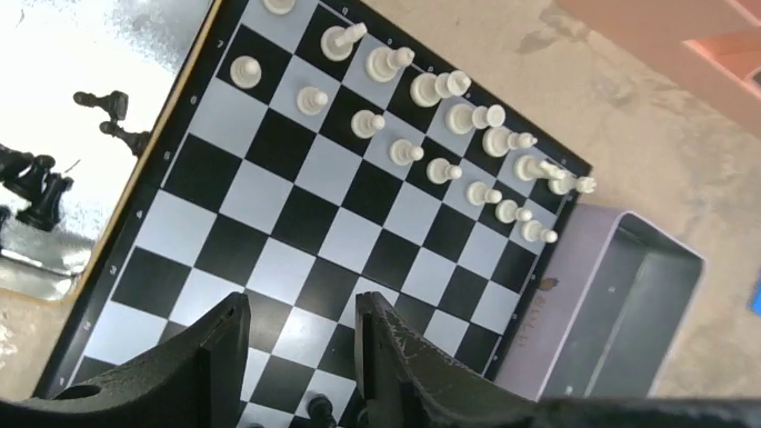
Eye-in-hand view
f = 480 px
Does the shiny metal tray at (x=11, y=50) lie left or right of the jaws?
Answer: Confirmed: left.
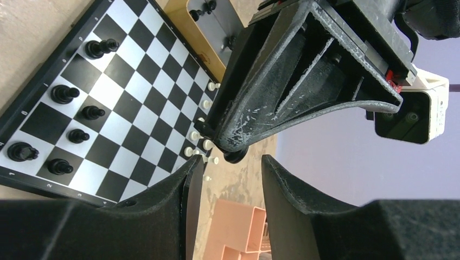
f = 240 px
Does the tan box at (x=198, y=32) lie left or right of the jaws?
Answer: Confirmed: left.
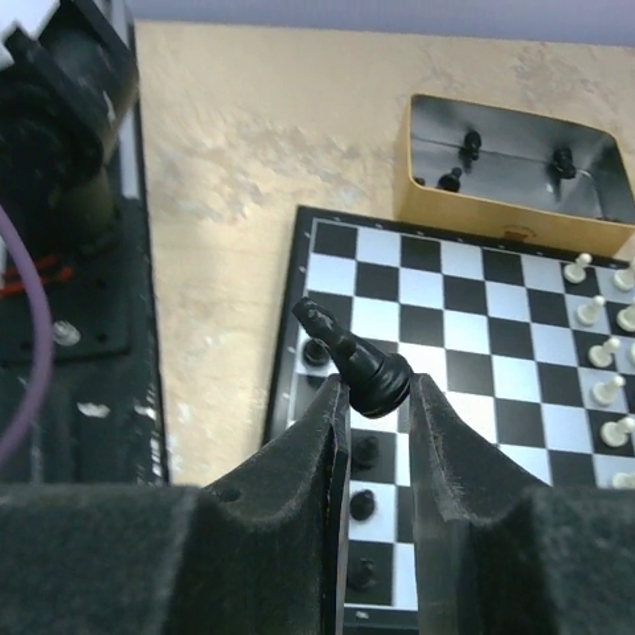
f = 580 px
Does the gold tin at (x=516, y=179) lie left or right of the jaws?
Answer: Confirmed: right.
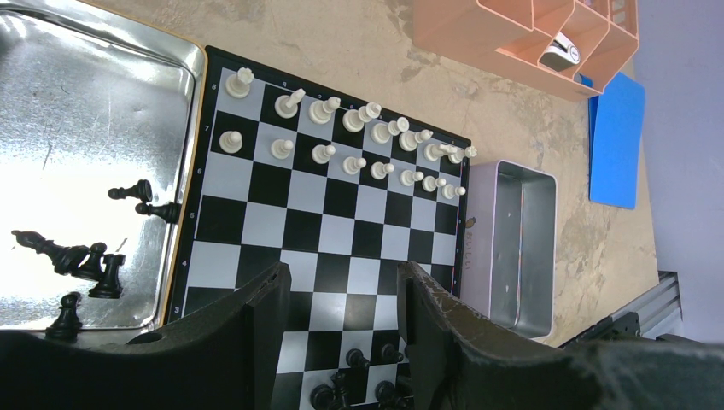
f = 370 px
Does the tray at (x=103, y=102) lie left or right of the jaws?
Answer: Confirmed: left.
